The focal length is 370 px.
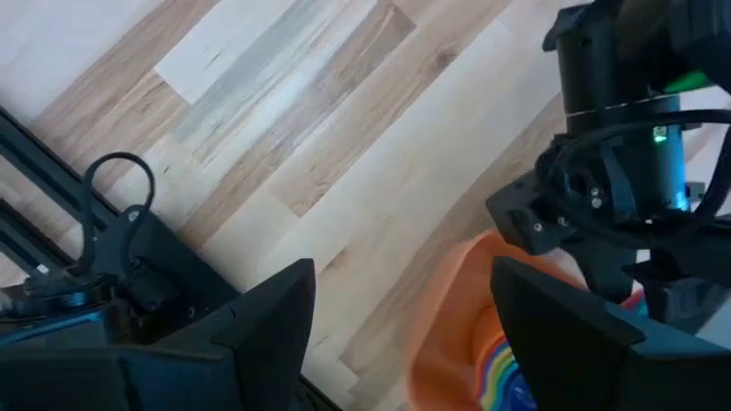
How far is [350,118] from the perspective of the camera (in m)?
0.317

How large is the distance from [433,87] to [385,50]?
0.170 feet

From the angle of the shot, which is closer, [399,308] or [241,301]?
[241,301]

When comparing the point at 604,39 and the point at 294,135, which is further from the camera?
the point at 294,135

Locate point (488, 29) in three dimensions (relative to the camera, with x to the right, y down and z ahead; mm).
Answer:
(106, -160, 325)

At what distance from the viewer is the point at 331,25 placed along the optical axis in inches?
12.26

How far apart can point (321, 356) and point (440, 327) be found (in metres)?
0.108

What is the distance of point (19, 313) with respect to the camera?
0.190 metres

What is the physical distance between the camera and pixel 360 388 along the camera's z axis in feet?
1.074

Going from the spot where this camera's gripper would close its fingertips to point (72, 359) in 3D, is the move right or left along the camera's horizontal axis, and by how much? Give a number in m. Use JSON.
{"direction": "left", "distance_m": 0.039}

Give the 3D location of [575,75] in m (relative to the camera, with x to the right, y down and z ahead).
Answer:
(0.122, -0.079, 0.216)

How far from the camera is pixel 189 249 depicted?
28.6 cm

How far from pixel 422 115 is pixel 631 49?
161 mm

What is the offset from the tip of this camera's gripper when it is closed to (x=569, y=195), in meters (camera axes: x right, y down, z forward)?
(0.102, -0.027, 0.096)

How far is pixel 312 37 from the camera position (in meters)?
0.310

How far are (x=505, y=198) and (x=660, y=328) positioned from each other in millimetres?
175

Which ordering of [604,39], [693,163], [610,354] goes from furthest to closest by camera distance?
[693,163], [604,39], [610,354]

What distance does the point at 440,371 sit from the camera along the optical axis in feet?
1.075

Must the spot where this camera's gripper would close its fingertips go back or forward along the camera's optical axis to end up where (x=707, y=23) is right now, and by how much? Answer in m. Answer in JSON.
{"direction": "forward", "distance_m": 0.029}

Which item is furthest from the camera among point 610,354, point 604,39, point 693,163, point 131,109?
point 693,163

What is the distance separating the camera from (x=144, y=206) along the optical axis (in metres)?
0.280

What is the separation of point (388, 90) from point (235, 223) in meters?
0.172

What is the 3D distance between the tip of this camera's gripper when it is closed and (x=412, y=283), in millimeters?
225

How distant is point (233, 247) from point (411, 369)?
0.188 metres

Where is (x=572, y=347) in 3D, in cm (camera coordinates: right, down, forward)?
(3.9, 2.6, 7.0)

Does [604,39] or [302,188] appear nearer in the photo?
[604,39]

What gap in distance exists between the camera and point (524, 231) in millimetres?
216
